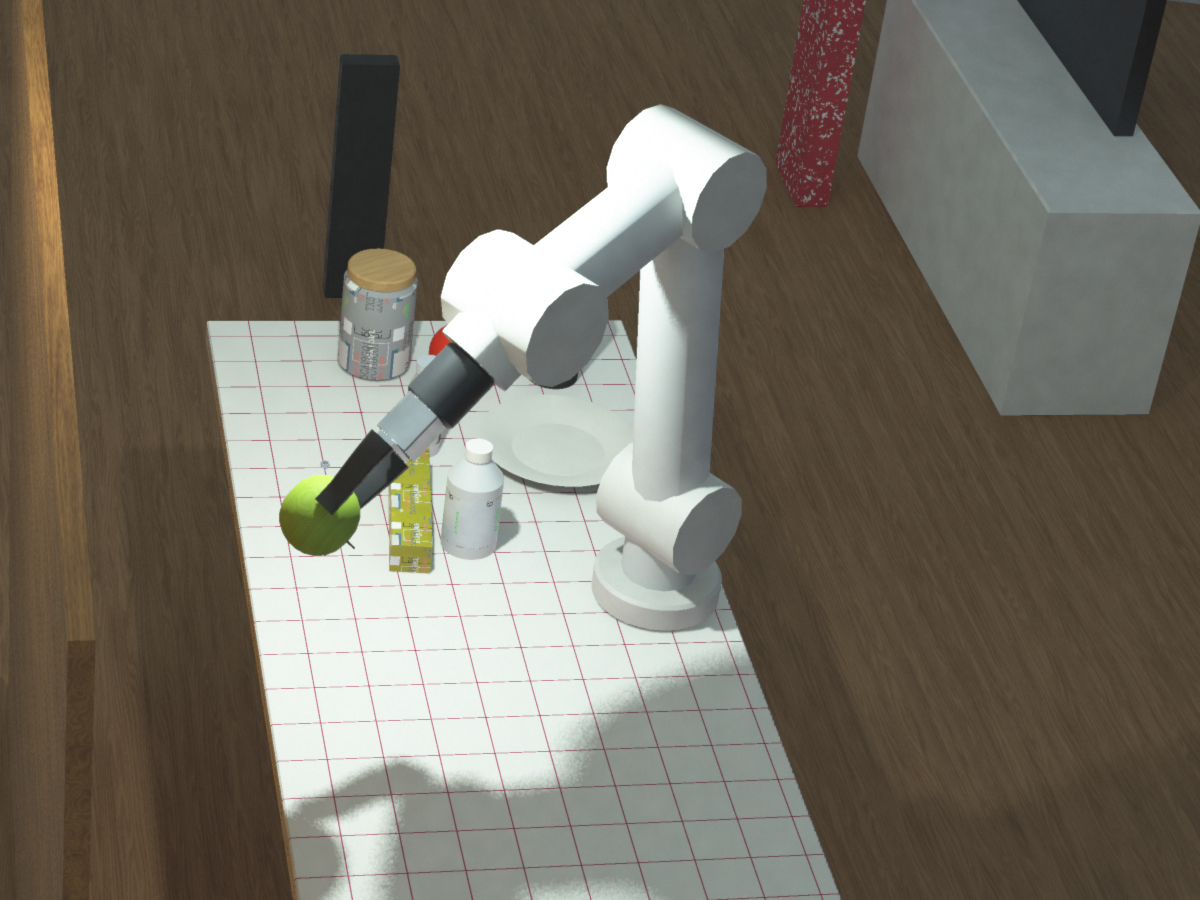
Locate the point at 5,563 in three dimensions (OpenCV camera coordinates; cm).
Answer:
(-85.2, 16.3, 409.3)

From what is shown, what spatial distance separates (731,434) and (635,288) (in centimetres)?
45.9

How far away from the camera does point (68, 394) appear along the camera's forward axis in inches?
91.58

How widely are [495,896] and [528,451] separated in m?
0.77

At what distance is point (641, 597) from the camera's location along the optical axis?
3105mm

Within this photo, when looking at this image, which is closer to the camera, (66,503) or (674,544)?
(66,503)

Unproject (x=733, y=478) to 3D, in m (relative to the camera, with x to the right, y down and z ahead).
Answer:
(0.210, 0.045, 4.497)

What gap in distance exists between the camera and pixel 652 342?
9.607 ft

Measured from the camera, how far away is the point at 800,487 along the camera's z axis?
14.759 ft

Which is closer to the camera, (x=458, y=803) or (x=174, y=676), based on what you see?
(x=458, y=803)

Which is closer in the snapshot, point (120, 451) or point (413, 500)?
point (413, 500)

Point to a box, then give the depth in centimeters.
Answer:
[411,518], 317.2 centimeters

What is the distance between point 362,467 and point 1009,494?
2.12 m

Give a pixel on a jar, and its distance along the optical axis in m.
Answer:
(377, 315), 3.407 m

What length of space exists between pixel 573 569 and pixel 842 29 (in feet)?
6.97

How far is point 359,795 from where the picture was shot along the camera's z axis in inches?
111.56

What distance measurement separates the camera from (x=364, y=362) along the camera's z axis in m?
3.44

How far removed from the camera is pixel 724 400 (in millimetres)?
4685

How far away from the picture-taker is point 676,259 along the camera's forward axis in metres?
2.85
